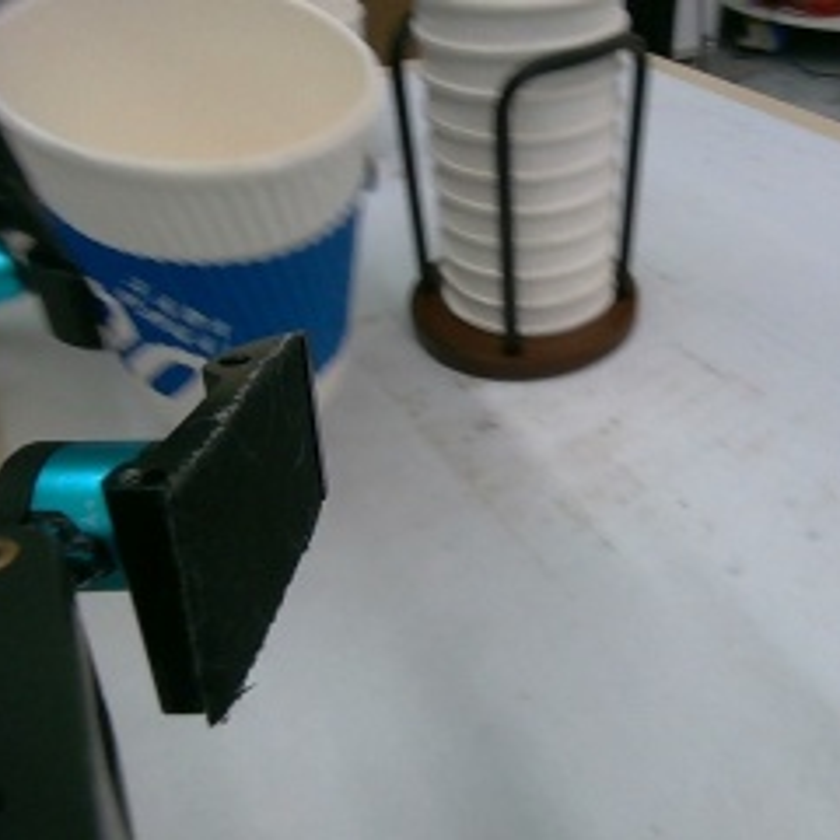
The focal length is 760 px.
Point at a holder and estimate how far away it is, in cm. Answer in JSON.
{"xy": [498, 358], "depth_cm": 31.9}
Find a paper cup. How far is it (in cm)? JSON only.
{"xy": [180, 110], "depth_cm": 17.2}
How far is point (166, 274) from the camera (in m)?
0.150
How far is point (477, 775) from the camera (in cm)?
20.0
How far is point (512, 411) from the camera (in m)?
0.309
